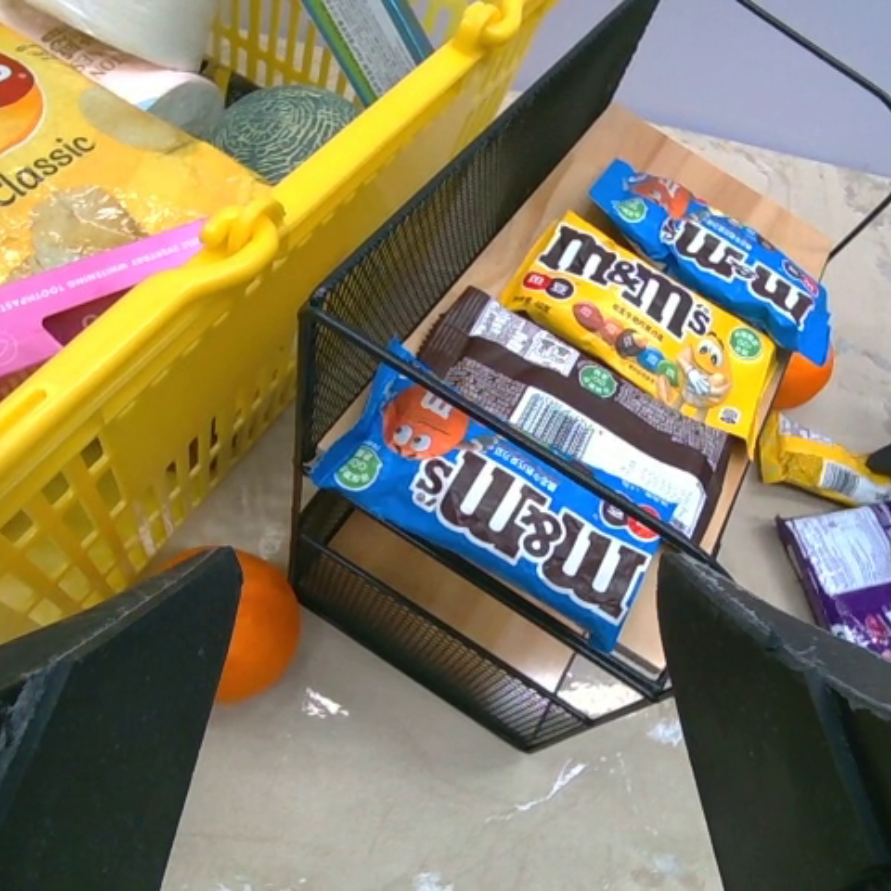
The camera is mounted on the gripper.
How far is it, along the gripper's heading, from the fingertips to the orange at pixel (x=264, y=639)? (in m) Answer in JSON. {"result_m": 0.078}
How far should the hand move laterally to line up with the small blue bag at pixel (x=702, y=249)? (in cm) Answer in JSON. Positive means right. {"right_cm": 11.3}
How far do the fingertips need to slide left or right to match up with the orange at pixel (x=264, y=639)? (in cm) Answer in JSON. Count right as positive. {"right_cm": -9.3}
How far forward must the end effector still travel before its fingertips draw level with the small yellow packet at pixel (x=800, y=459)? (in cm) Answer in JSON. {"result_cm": 25.8}
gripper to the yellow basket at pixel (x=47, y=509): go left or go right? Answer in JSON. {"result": "left"}
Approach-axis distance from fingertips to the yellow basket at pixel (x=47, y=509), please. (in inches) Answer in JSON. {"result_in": 2.0}
